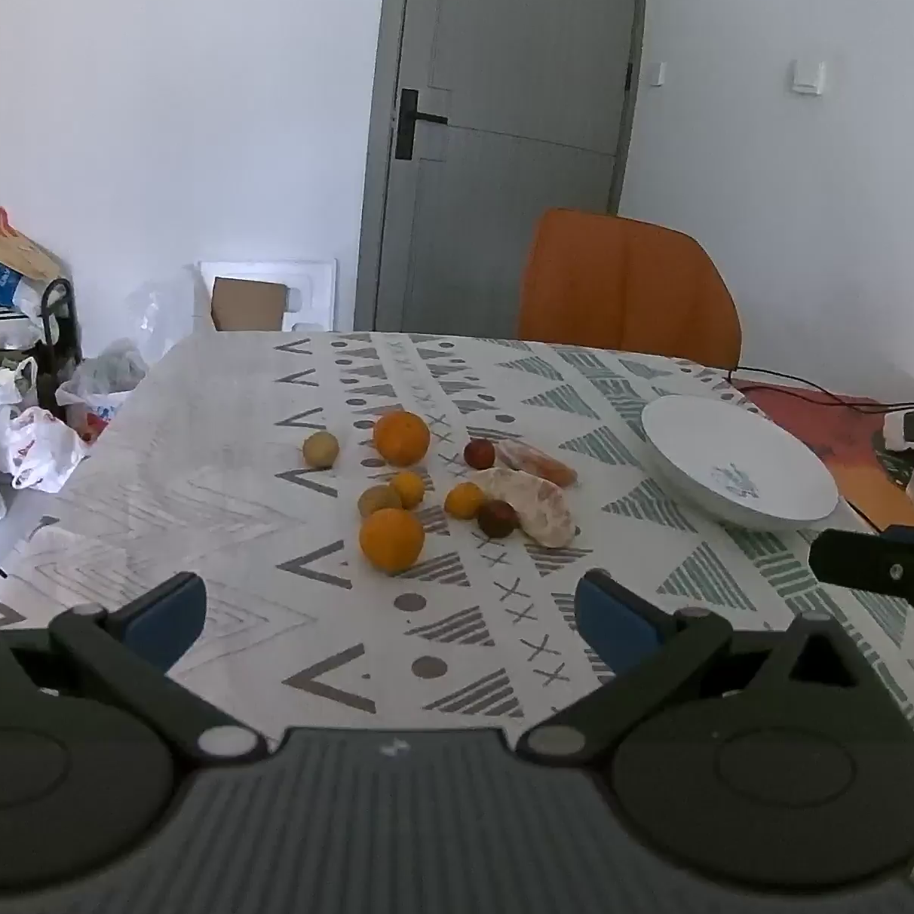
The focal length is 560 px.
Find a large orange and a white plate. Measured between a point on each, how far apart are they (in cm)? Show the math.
Large orange: pixel (401, 437), depth: about 41.3 cm
White plate: pixel (739, 473), depth: about 45.5 cm
Difference across the image: about 32.1 cm
Depth difference = 45.5 - 41.3 = 4.2 cm
Straight-line distance = sqrt(difference across the image^2 + depth difference^2) = sqrt(32.1^2 + 4.2^2) = 32.4 cm
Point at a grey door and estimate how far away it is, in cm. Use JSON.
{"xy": [513, 92], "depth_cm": 152.0}
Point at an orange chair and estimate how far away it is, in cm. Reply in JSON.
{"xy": [626, 284], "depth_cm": 93.8}
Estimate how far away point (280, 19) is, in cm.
132.7
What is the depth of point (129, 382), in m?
1.656
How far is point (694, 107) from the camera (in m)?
1.244
